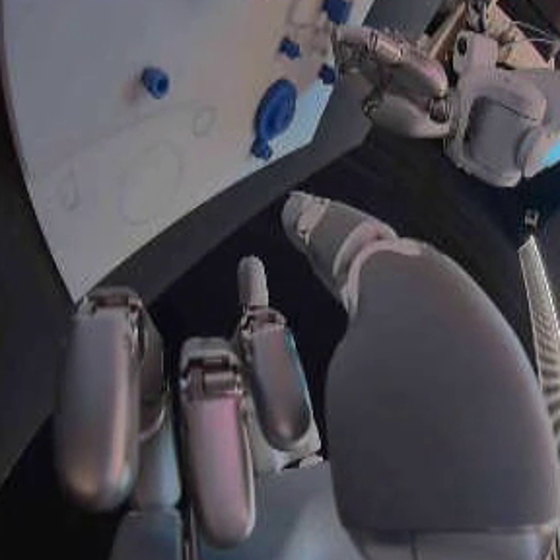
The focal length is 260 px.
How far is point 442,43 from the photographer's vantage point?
111.5 centimetres

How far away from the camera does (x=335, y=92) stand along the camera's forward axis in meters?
0.392

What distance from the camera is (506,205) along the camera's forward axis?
2.166 meters

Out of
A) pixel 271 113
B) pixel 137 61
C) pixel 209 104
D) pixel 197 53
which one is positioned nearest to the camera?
pixel 137 61

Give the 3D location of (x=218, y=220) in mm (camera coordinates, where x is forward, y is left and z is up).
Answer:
(351, 83, 64)

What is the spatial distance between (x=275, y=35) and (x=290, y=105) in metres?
0.078

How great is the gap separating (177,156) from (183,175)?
0.023 m

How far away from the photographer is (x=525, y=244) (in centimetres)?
199.3

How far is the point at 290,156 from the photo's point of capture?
420 mm

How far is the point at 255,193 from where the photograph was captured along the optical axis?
1.309 feet

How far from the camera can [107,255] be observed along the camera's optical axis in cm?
19.9

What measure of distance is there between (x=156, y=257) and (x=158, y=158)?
10.7 cm

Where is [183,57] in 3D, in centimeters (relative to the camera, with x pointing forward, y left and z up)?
(14.6, 6.5, 11.5)

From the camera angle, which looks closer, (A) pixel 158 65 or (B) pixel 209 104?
(A) pixel 158 65

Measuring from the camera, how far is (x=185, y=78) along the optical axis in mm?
161

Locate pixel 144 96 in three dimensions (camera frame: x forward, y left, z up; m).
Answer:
(0.140, 0.085, 0.091)

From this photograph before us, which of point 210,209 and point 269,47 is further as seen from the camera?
point 210,209

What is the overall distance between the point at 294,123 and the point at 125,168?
24.7 cm

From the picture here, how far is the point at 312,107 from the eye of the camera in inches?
14.03

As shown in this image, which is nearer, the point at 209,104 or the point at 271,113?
the point at 209,104

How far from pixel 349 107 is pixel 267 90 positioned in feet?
1.018

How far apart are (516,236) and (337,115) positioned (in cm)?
294.7

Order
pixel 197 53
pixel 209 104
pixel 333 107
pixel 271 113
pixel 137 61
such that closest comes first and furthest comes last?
1. pixel 137 61
2. pixel 197 53
3. pixel 209 104
4. pixel 271 113
5. pixel 333 107
